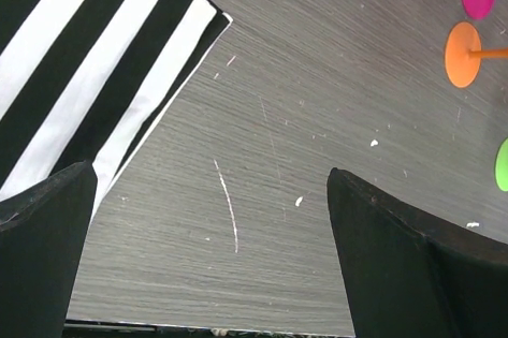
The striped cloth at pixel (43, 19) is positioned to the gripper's left.
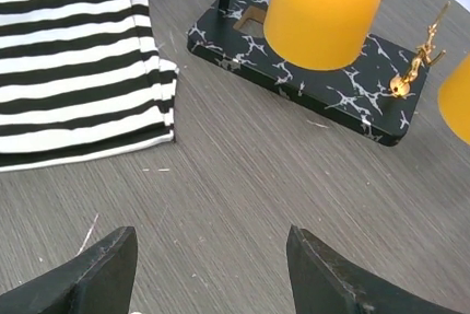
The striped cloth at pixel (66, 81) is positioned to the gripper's left.
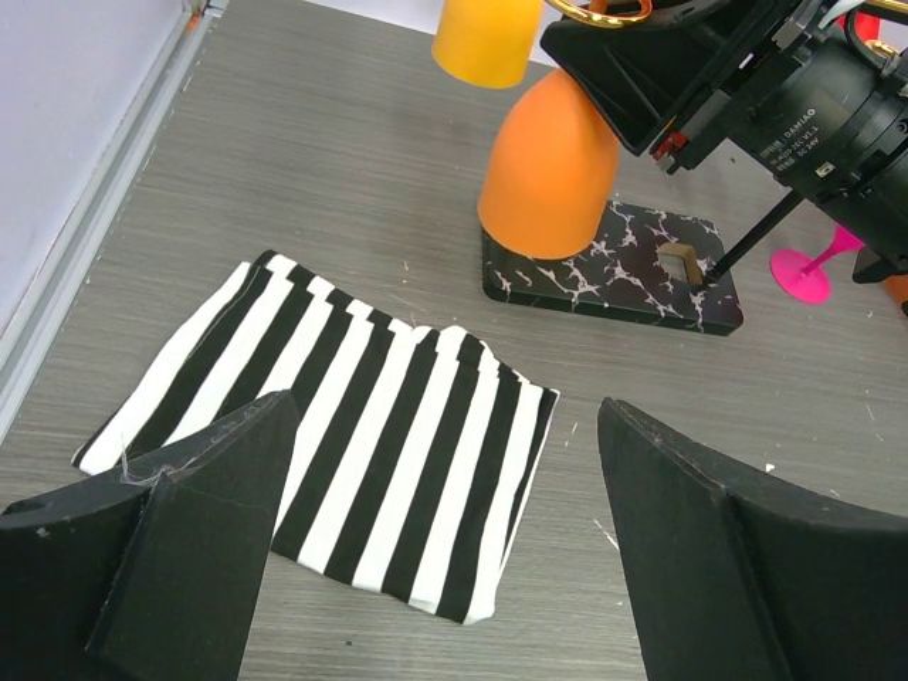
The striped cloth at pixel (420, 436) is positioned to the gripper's left.
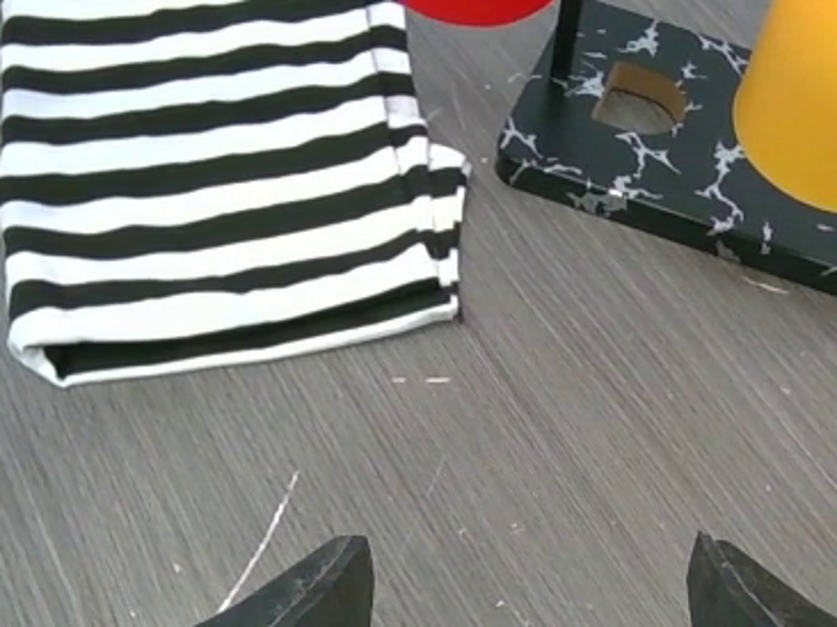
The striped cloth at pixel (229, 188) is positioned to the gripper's left.
